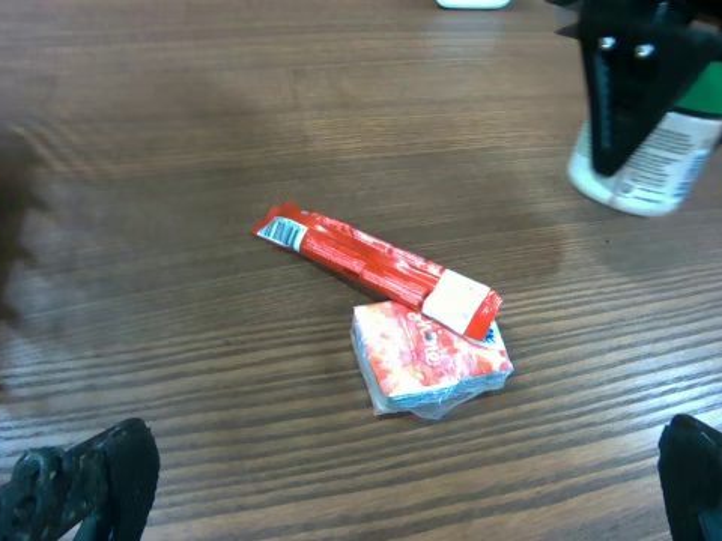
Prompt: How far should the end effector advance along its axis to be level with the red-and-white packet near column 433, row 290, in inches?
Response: 5.9 in.

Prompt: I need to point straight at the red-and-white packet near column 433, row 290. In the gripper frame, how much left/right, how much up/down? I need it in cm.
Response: 1.2 cm to the right; 4.7 cm down.

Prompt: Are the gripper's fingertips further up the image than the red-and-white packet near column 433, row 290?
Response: No.

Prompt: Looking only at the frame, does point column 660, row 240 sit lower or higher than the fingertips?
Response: Higher.

